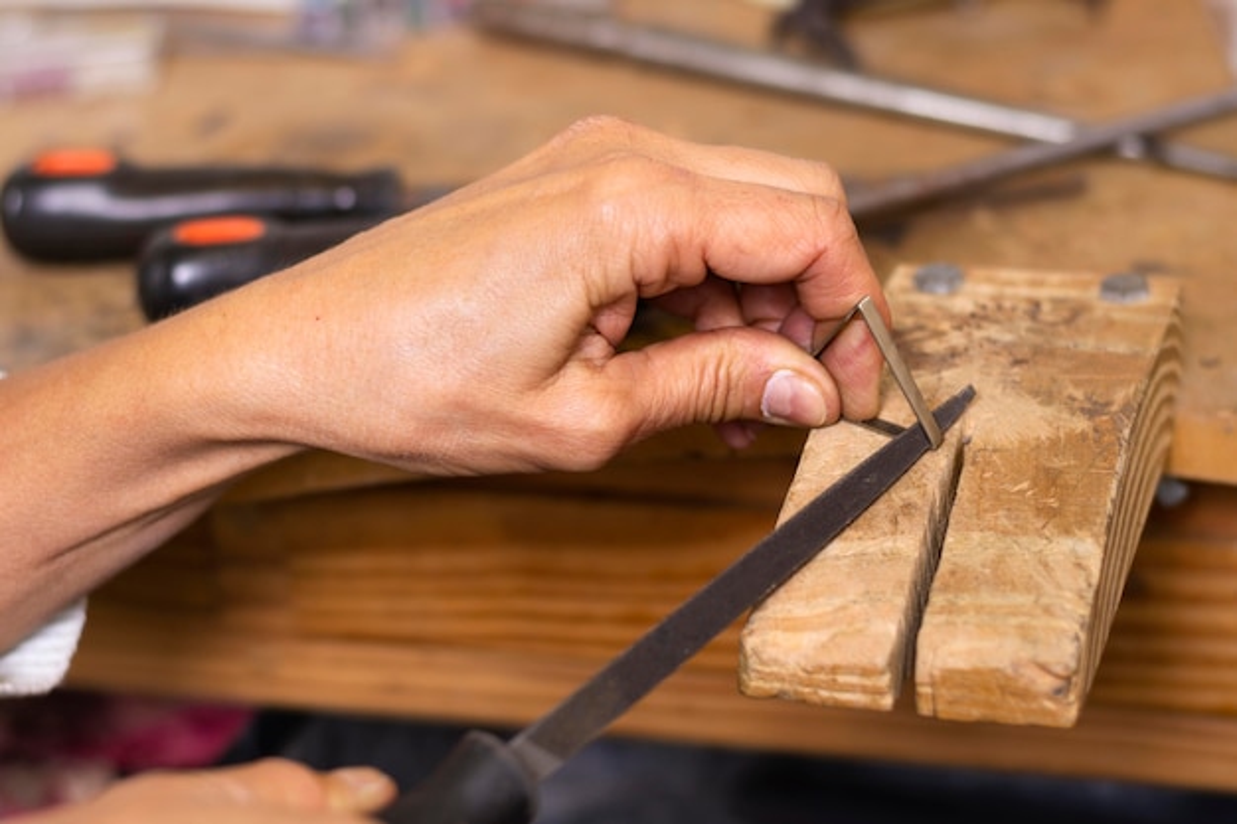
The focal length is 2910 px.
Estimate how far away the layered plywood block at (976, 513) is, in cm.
56.0
